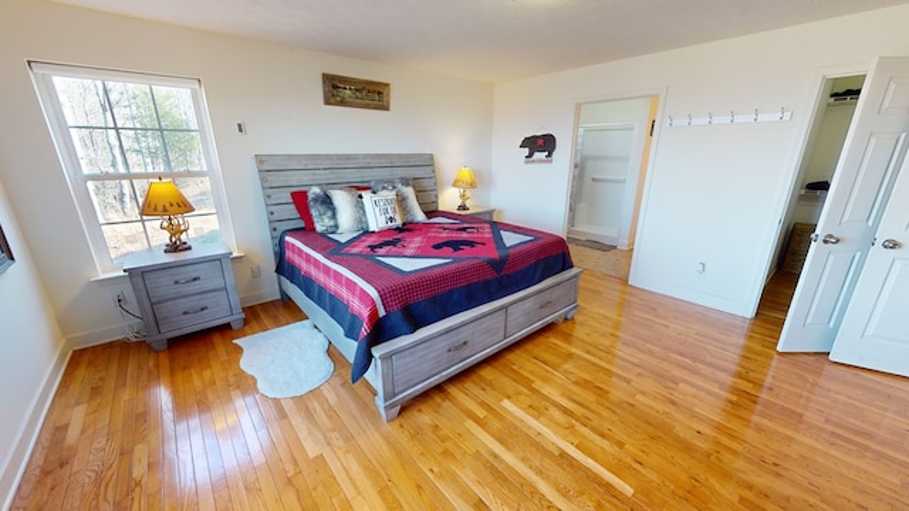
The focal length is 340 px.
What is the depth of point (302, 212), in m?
2.980
